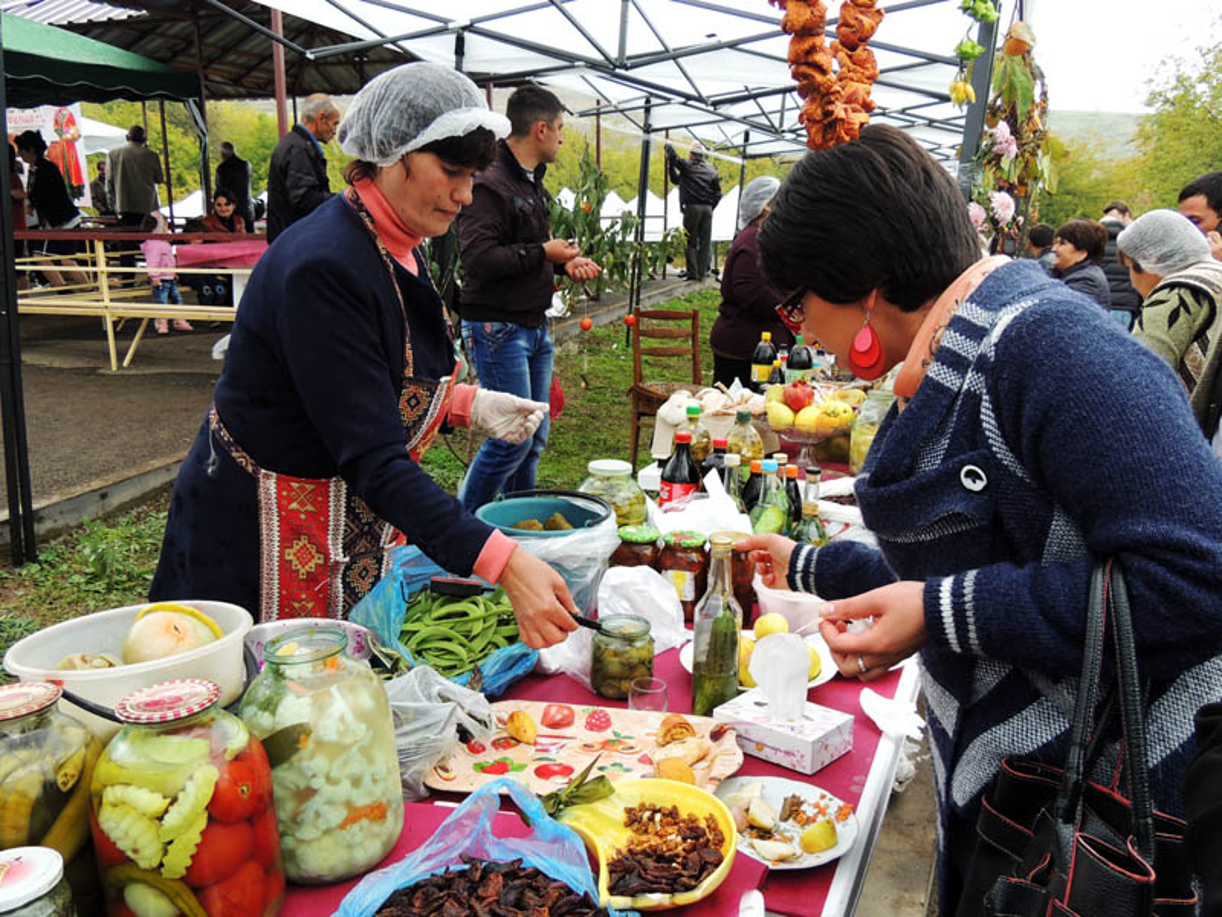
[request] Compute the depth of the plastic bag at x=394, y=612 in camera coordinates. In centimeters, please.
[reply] Looks like 168.1 centimeters.
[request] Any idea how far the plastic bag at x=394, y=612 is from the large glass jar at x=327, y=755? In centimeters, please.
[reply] I'd say 54.1 centimeters.
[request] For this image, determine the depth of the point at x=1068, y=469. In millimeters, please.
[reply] About 1114 millimeters from the camera.
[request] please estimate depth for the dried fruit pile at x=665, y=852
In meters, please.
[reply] 1.259 meters or so.
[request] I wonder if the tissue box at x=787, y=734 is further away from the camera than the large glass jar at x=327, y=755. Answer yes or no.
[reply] yes
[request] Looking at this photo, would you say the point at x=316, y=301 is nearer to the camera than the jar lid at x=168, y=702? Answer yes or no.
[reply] no
